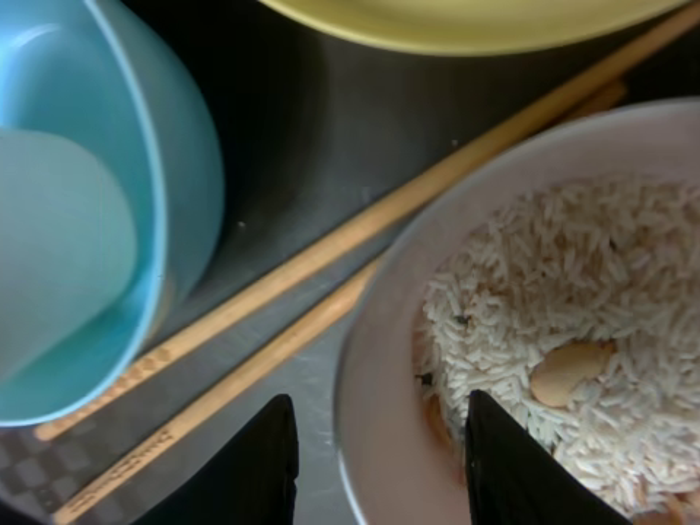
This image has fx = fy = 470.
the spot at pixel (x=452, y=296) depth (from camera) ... 12.3 centimetres
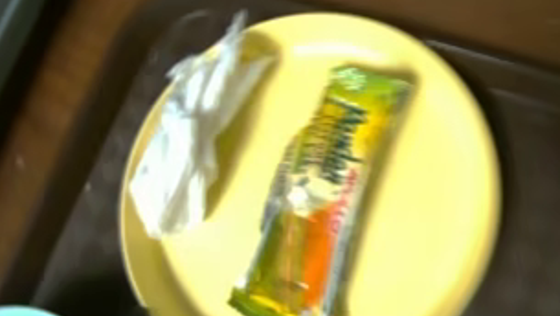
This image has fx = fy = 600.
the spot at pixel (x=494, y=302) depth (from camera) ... 26.8 centimetres
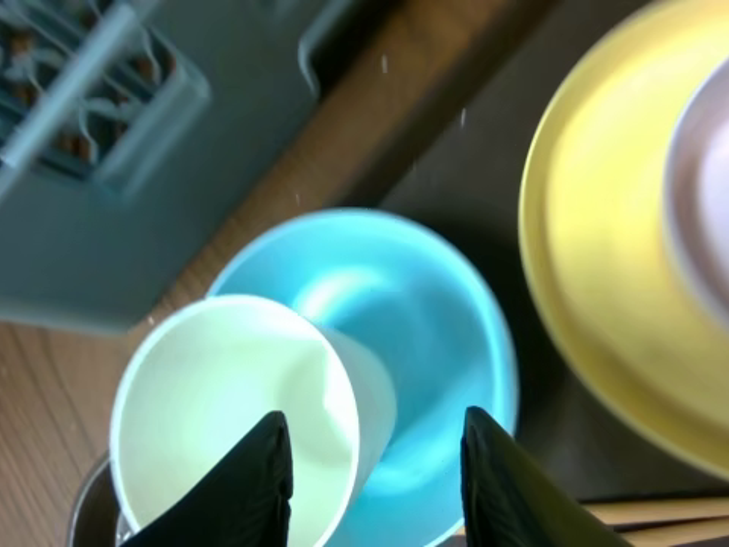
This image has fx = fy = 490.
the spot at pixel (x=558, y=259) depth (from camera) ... 19.7 centimetres
